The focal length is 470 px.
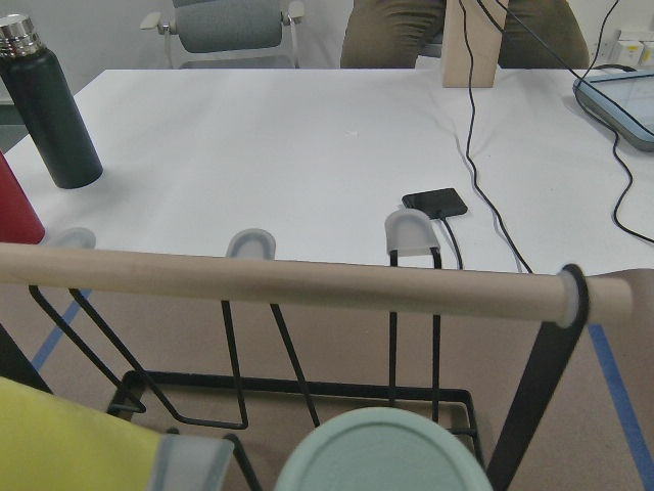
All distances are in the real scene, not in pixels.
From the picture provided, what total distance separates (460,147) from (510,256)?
24.8 cm

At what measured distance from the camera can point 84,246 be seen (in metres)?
0.190

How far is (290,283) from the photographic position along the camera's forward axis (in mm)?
152

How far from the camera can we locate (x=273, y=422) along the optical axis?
30.0 cm

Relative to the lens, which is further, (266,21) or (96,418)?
(266,21)

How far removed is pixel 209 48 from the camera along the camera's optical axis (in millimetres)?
1933

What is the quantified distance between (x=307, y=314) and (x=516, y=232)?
337mm

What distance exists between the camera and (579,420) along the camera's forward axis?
0.959 feet

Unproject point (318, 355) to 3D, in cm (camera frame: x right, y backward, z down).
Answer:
(-0.6, -33.7, 7.7)

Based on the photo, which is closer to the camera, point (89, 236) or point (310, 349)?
point (89, 236)

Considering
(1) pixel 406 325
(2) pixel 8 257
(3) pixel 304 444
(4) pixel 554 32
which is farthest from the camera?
(4) pixel 554 32

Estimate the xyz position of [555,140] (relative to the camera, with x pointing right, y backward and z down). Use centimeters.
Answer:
(35.7, -74.0, -16.7)

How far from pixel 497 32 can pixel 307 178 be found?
450mm

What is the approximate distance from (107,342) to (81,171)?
42.4 centimetres

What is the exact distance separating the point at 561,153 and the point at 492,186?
146 mm

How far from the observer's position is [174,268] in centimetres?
15.6

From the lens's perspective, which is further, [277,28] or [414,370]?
[277,28]

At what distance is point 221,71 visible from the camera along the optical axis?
1016mm

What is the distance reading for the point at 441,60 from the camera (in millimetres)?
902

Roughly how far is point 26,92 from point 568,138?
2.535 ft

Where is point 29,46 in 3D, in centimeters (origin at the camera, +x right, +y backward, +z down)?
(-36.4, -57.7, -24.6)

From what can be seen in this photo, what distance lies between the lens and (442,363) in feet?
1.073

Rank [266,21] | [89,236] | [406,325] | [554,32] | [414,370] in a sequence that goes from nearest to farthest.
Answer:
[89,236]
[414,370]
[406,325]
[554,32]
[266,21]
